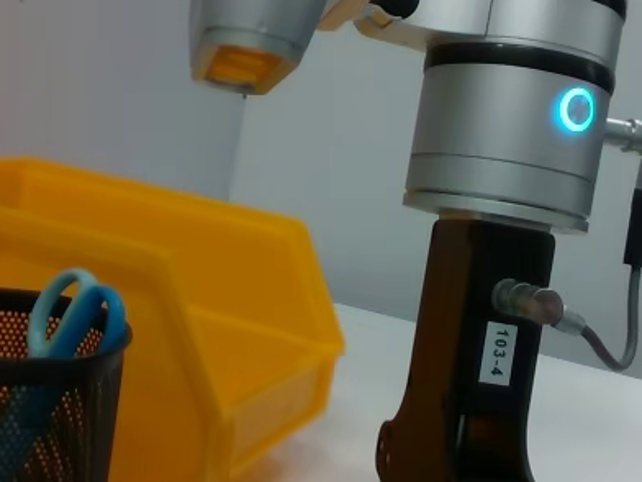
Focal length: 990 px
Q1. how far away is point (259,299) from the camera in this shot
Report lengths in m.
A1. 0.530 m

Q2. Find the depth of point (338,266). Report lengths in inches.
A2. 36.6 in

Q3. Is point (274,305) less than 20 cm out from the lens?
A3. No

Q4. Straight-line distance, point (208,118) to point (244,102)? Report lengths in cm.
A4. 6.5 cm

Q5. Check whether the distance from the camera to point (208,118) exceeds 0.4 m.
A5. Yes

